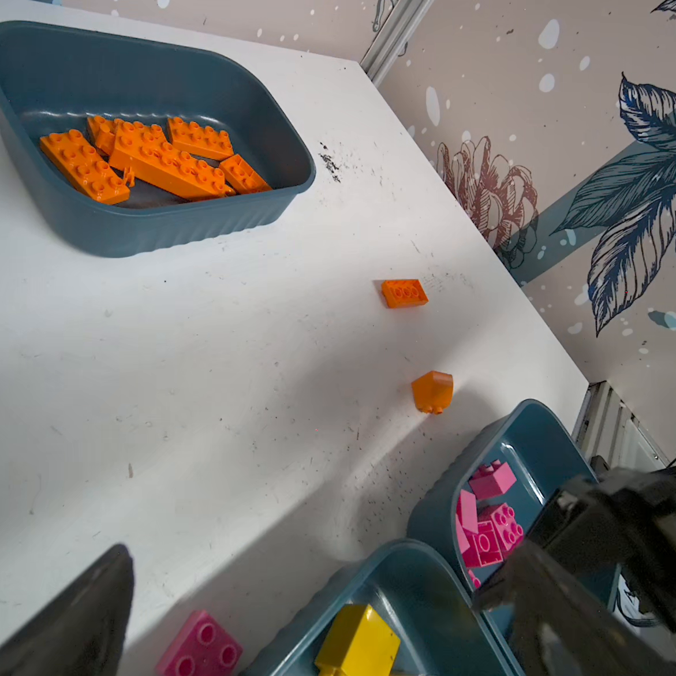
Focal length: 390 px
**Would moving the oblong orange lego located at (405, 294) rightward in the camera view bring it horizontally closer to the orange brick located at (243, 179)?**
no

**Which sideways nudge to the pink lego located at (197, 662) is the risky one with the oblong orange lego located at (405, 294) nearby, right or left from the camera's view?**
right

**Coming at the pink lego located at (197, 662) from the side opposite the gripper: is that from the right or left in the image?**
left

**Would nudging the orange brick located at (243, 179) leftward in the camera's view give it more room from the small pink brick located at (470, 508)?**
yes

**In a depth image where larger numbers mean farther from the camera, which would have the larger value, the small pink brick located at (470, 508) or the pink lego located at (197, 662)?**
the small pink brick

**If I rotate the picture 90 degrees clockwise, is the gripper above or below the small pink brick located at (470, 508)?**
above

